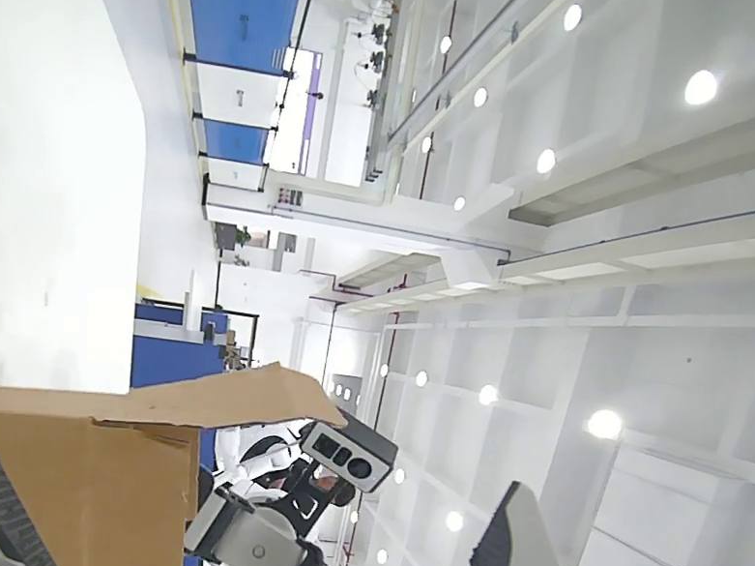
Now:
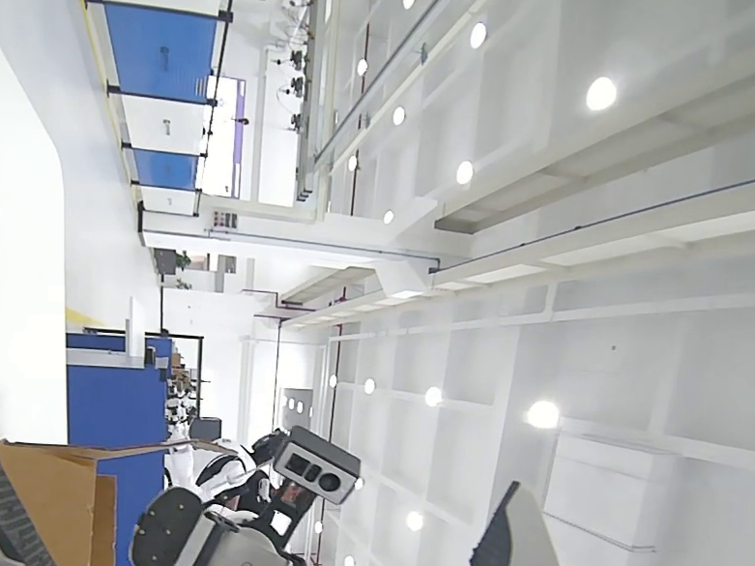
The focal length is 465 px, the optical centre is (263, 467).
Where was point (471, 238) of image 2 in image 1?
[546, 231]
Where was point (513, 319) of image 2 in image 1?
[583, 321]
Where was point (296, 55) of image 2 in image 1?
[378, 29]
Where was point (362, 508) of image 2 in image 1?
[400, 502]
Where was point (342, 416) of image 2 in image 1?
[390, 407]
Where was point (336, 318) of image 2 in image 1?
[394, 306]
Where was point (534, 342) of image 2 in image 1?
[603, 347]
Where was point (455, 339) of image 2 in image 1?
[518, 337]
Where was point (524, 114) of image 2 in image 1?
[617, 103]
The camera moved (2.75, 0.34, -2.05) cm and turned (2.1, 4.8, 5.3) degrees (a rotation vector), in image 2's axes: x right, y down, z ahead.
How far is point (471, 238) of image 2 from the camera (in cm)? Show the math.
In image 1: (546, 231)
Lens distortion: too large to triangulate
Depth ≈ 586.7 cm
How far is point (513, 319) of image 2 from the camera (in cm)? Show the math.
In image 1: (583, 321)
Lens distortion: too large to triangulate
Depth ≈ 549.5 cm
